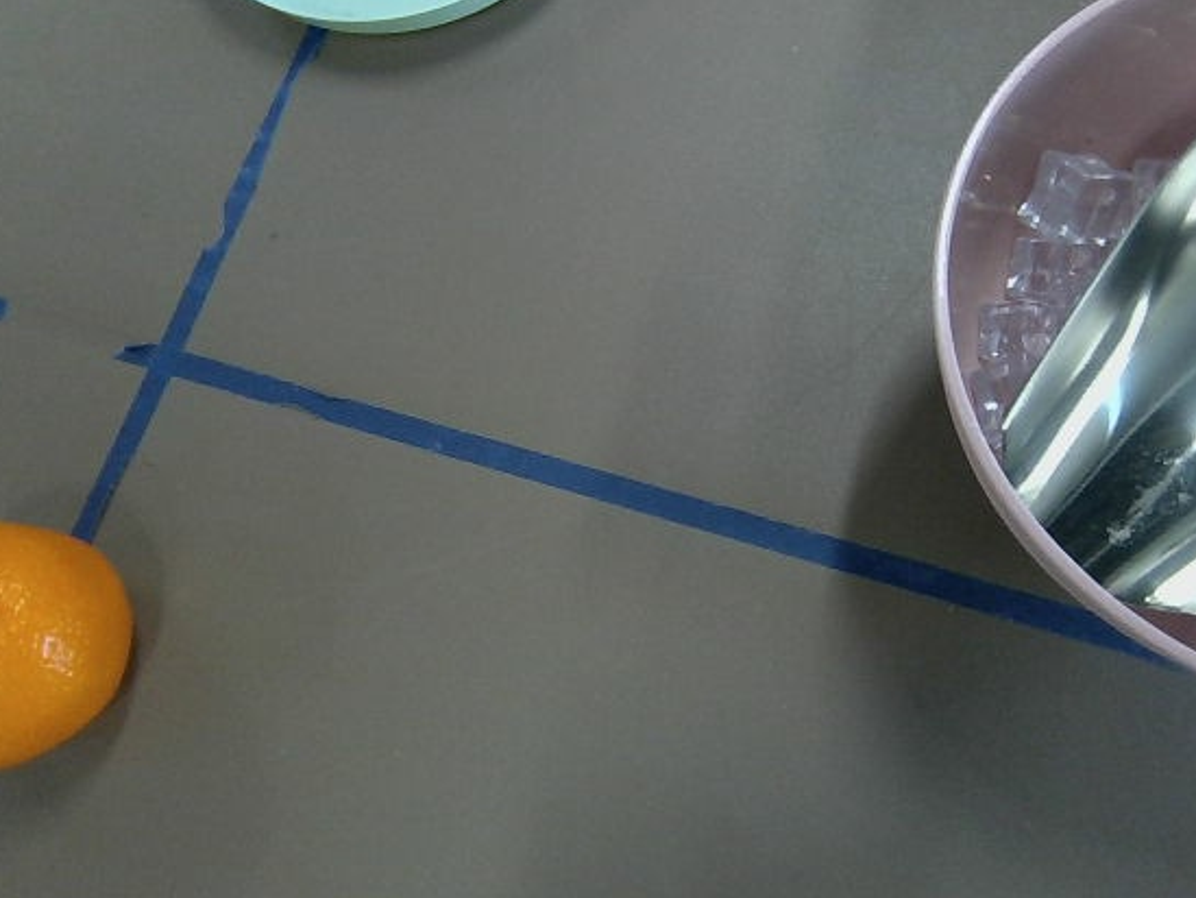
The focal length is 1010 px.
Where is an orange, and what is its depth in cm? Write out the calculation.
Location: (59, 624)
Opposite edges: (58, 532), (58, 742)
Size in pixels = 742 - 532 = 210 px
Real size ≈ 6.6 cm
Depth = focal length × real size / size in pixels = 1010 × 6.6 / 210 = 31.7 cm
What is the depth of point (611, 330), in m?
0.361
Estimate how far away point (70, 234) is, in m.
0.394
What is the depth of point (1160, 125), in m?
0.316
